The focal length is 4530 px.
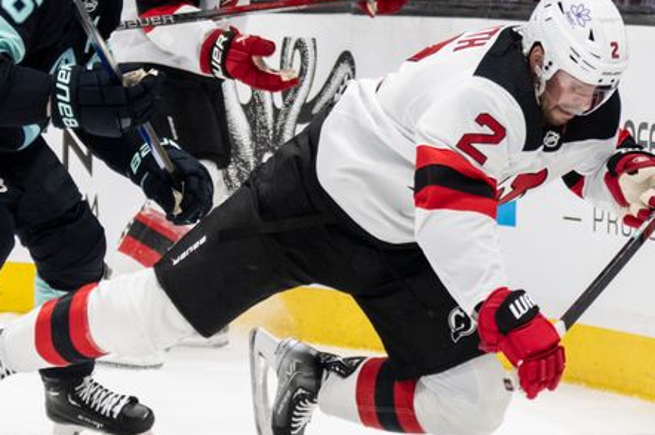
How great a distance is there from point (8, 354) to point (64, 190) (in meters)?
0.53

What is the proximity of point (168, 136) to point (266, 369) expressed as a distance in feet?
9.75

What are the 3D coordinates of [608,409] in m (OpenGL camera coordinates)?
(0.64, -0.44, -10.35)

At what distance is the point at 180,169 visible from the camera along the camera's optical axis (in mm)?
9148

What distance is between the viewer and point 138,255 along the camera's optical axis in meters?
11.8

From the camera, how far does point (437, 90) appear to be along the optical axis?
26.2ft

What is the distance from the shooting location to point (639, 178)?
27.2 feet

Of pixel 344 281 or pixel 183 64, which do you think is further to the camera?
pixel 183 64

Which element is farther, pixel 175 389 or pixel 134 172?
pixel 175 389

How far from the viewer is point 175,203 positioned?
9.15 metres

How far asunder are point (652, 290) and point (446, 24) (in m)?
1.55

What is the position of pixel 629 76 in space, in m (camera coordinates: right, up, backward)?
(0.71, 0.33, -10.63)

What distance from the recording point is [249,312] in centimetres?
1274

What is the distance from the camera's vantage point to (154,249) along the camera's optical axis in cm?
1179

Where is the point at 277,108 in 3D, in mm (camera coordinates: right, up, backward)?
(-138, 302, -12558)

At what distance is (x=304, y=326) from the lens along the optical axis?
41.2 feet

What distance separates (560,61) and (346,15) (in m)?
4.65

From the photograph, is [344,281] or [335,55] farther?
[335,55]

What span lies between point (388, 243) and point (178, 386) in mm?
2819

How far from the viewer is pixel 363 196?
8149 millimetres

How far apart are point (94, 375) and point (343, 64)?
56.4 inches
